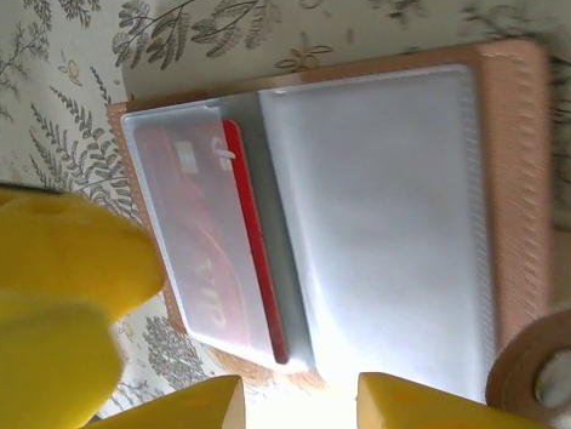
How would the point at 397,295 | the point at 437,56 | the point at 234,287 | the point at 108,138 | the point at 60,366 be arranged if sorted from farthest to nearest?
the point at 108,138
the point at 234,287
the point at 397,295
the point at 437,56
the point at 60,366

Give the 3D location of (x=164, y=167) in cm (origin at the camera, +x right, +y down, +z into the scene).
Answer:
(-4.2, -1.6, 16.5)

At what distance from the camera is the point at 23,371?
2.59 inches

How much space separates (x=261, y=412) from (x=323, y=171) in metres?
0.133

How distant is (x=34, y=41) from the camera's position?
22.4 cm

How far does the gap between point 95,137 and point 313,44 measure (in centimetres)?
13.3

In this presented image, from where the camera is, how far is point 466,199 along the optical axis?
10.0 centimetres

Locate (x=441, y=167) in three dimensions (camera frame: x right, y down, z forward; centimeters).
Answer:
(3.4, -1.0, 10.2)

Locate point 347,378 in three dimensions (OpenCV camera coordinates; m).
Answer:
(0.019, 0.051, 0.147)

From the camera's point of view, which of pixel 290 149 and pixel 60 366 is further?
pixel 290 149

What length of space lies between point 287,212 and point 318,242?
0.012 metres

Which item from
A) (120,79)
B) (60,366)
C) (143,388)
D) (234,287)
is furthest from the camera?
(143,388)

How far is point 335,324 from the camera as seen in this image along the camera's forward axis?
0.141 meters

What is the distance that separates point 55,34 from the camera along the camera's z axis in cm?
20.9

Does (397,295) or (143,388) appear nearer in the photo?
(397,295)

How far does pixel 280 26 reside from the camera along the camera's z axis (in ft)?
0.427

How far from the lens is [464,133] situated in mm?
96

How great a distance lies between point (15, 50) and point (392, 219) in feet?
0.730

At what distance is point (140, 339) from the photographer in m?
0.267

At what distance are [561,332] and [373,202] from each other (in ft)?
0.176

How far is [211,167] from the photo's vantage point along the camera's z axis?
0.484ft

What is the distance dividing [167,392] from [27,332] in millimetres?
222

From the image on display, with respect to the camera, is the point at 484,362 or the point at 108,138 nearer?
the point at 484,362
